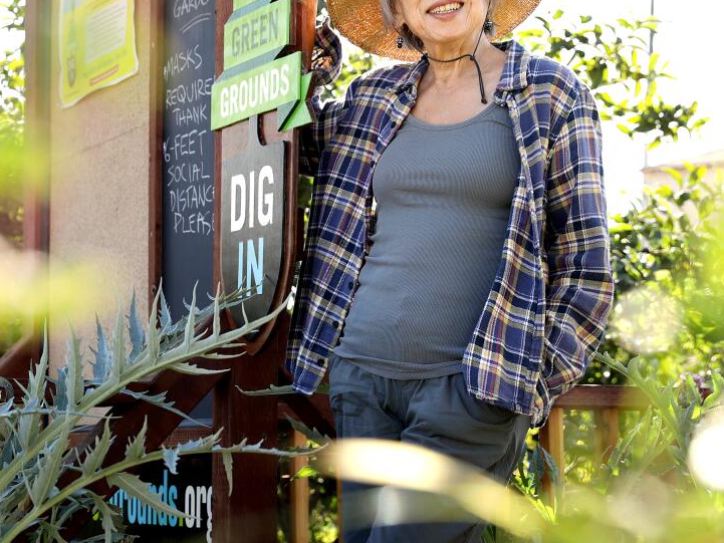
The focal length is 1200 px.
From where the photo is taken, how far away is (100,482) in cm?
229

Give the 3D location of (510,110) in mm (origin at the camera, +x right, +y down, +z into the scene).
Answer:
(268, -290, 2165)

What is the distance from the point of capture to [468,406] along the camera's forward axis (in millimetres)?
2024

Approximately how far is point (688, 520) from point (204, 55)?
284 cm

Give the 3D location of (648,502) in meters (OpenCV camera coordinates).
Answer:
(0.10, 0.08, 0.45)

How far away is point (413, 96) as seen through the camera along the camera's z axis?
232 centimetres

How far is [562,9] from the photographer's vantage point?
395 centimetres

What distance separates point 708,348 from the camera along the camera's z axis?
11.4ft

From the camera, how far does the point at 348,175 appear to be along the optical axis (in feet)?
7.76

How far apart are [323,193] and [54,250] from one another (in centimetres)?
166

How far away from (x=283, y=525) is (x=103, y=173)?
1.28 m

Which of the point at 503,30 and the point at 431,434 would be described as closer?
the point at 431,434

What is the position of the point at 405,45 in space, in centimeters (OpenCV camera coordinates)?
(9, -47, 249)

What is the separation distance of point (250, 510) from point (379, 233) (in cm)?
77

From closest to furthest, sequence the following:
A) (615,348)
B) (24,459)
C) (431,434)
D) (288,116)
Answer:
(24,459) < (431,434) < (288,116) < (615,348)

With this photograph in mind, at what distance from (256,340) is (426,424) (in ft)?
2.07

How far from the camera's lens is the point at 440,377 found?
2056 mm

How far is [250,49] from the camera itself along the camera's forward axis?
2600 millimetres

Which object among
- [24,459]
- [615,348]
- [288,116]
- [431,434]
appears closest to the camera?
[24,459]

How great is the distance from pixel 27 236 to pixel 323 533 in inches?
56.0

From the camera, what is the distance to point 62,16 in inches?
149

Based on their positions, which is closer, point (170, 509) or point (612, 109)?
point (170, 509)

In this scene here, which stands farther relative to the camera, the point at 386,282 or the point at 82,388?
the point at 386,282
